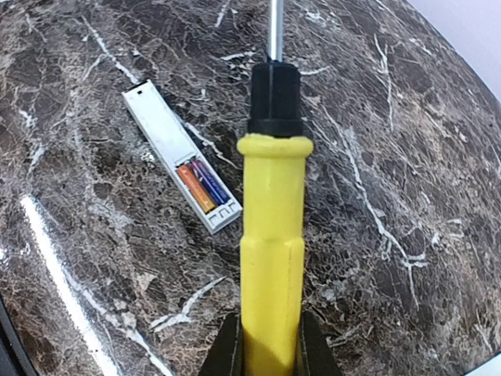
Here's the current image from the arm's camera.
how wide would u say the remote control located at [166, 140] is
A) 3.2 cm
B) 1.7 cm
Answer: A
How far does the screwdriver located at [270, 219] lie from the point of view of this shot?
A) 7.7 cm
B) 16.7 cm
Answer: A
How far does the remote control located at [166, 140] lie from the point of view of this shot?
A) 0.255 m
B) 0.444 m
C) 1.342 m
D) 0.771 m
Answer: A
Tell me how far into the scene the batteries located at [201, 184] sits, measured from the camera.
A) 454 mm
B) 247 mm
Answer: B
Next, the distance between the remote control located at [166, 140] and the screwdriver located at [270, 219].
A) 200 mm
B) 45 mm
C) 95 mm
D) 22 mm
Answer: A
